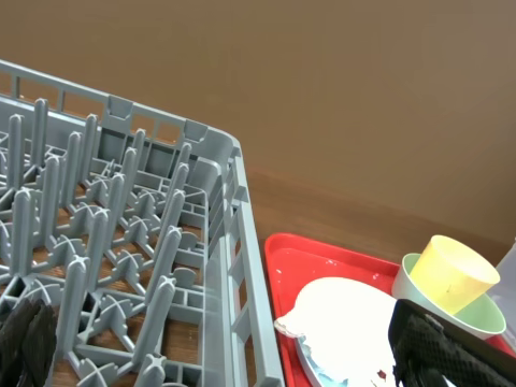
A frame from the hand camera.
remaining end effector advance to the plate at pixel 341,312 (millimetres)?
To be level with the plate at pixel 341,312, the gripper must still advance 202 millimetres.
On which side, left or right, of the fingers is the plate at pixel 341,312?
Relative to the gripper, the plate at pixel 341,312 is on the right.
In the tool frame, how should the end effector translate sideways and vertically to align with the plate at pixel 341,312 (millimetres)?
To line the gripper up with the plate at pixel 341,312 in its own frame, it should move 124 millimetres right and 199 millimetres down.
